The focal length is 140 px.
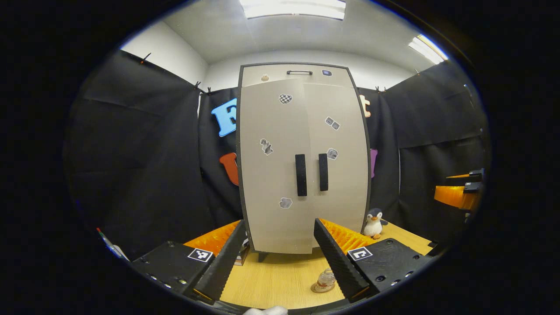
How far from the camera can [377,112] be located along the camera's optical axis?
980mm

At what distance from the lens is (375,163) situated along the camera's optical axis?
1001 millimetres

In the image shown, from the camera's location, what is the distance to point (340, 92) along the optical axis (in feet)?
1.483

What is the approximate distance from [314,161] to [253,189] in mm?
226

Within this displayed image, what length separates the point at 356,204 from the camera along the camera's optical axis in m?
0.463

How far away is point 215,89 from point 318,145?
1244 millimetres

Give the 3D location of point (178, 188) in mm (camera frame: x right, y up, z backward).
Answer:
(-692, -232, -744)

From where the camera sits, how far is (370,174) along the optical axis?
1.500 feet

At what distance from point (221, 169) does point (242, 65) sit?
35.26 inches

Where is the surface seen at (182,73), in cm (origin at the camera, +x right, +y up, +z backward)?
(-111.3, 110.9, -97.6)

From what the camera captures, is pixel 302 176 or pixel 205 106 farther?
pixel 205 106

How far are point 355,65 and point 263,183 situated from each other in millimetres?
2150

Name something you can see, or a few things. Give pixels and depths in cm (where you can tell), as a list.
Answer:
- coaster [321, 289]
- white wall [376, 72]: 129.6 cm
- desk [280, 280]

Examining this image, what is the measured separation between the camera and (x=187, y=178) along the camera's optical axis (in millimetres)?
841

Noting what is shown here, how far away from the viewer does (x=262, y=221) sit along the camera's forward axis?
43.2cm

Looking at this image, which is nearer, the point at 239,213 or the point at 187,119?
the point at 187,119

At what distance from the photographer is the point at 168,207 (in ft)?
2.031

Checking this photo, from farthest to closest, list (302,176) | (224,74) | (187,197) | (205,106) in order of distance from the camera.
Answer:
(224,74) → (205,106) → (187,197) → (302,176)
